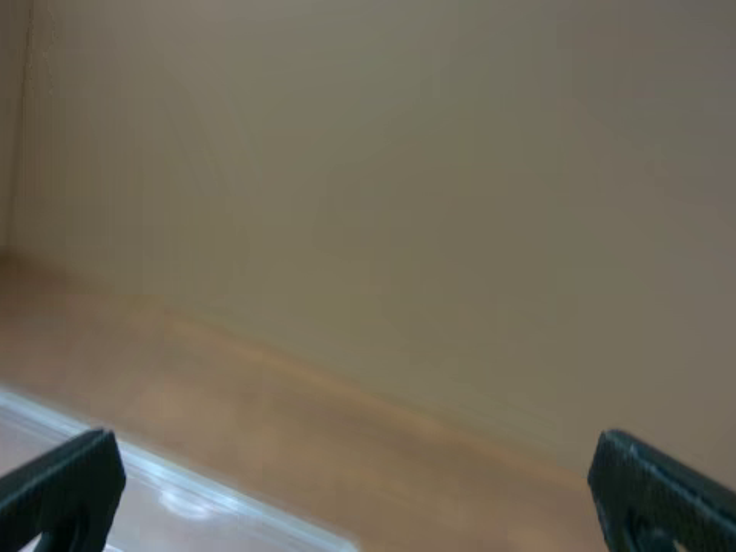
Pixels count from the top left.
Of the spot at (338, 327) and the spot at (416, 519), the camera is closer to the spot at (416, 519).
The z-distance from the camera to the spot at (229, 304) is 0.686m.
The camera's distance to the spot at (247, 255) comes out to 0.653m.
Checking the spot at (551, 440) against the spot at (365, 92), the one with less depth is the spot at (365, 92).
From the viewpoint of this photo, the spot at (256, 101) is 0.576m away.
